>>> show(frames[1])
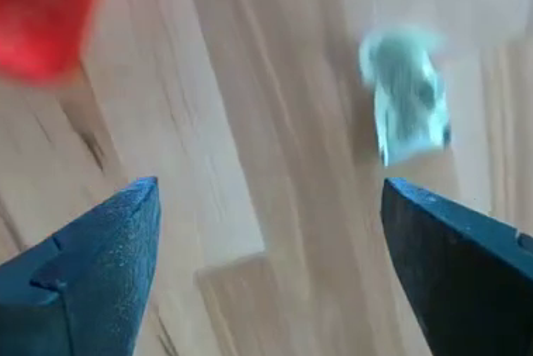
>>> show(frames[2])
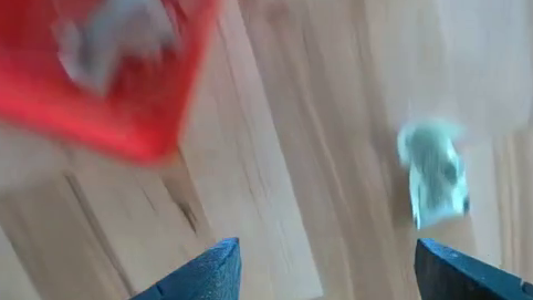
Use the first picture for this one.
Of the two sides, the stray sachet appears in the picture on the right.
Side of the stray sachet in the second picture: right.
